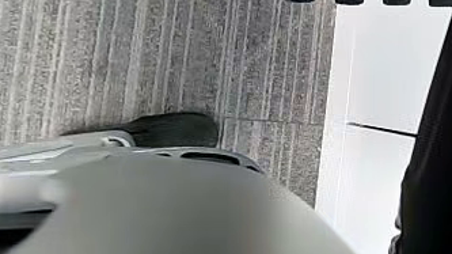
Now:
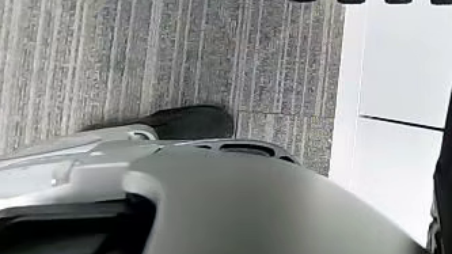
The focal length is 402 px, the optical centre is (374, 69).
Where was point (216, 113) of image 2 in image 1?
[200, 120]
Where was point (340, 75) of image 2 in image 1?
[329, 81]
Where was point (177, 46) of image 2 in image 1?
[161, 51]
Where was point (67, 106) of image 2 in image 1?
[47, 111]
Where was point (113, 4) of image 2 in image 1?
[96, 8]
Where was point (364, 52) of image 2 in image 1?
[352, 57]
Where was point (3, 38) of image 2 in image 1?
out of view
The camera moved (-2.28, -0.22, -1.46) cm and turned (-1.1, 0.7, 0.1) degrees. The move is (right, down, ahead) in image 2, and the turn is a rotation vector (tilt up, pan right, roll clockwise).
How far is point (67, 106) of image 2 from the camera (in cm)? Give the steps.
Match in image 1: (47, 111)
Lens distortion: small
Without the rotation = (47, 111) rotated by (1.1, -0.7, -0.1) degrees = (39, 104)
Shift in x = 39 − 67 = -28 px
Pixels from centre = 39 − 374 = -335 px
Depth = (focal length × move right − pixels from centre × move ahead) / shift = (402 × (-2.28) − (-335) × (-1.46)) / (-28) = (-916.56 − 489.1) / (-28) = -1405.66 / (-28) = 50.2 cm
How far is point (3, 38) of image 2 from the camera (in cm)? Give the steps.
Match in image 1: out of view, so can't triangulate
Depth by eye ≈ 47.3 cm
